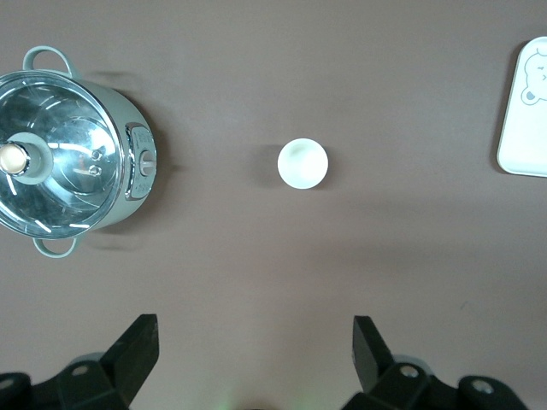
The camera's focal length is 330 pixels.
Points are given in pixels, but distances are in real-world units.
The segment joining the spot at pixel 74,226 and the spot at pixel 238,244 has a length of 26.7 cm.
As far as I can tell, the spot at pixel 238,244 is 61.8 cm from the camera.
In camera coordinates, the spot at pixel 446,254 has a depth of 60.3 cm.
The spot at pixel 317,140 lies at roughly 58.2 cm from the camera.
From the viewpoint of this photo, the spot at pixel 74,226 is 49.7 cm away.
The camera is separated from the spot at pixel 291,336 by 64.2 cm.
